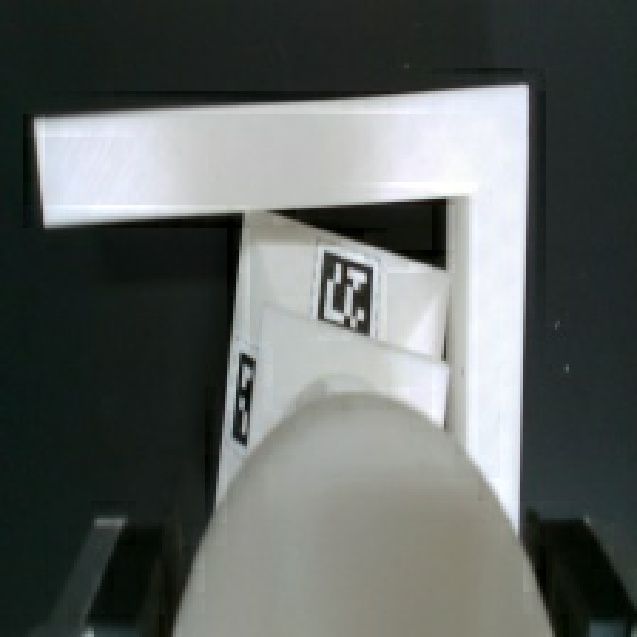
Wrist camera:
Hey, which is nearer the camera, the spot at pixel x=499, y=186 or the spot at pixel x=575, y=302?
The spot at pixel x=499, y=186.
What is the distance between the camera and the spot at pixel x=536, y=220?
Around 18.9 centimetres.
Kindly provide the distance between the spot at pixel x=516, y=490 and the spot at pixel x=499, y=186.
Around 6.5 centimetres.
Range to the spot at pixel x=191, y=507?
Around 20.5 centimetres.
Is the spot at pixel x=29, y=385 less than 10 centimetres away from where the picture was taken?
No.
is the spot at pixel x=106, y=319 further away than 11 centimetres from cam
Yes.
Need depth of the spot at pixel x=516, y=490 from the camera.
Around 17.1 centimetres.
